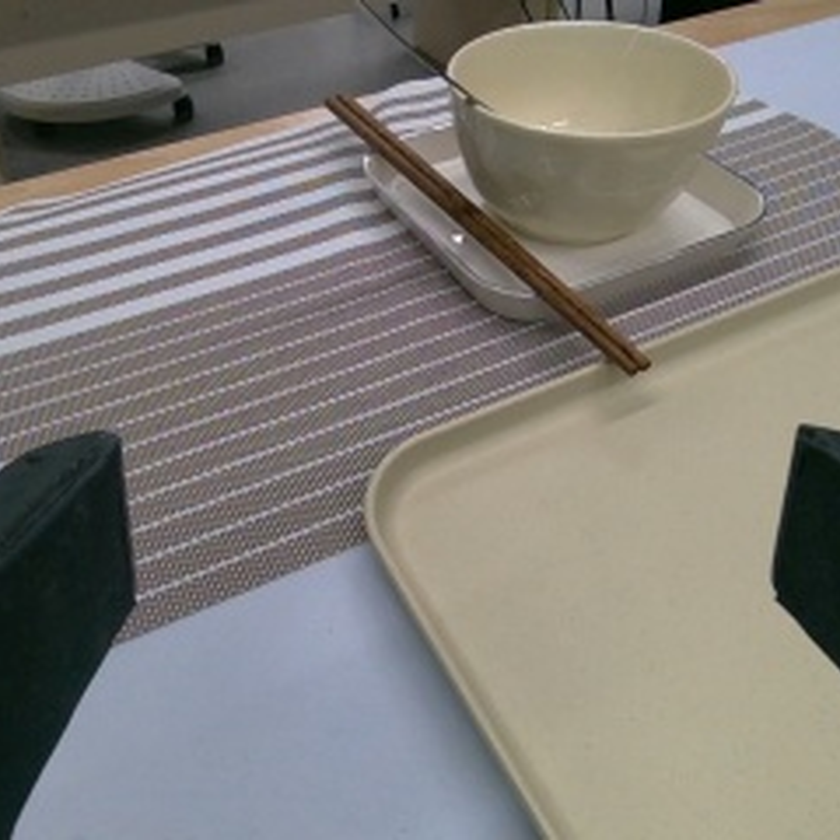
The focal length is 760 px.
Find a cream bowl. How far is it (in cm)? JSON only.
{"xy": [603, 99], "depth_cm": 37.1}
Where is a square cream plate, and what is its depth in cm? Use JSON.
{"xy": [705, 222], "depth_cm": 35.3}
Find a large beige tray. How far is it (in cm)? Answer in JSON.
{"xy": [572, 516], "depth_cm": 24.3}
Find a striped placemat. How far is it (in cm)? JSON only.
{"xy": [222, 316], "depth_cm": 32.4}
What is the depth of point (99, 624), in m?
0.09
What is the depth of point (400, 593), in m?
0.21
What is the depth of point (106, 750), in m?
0.20
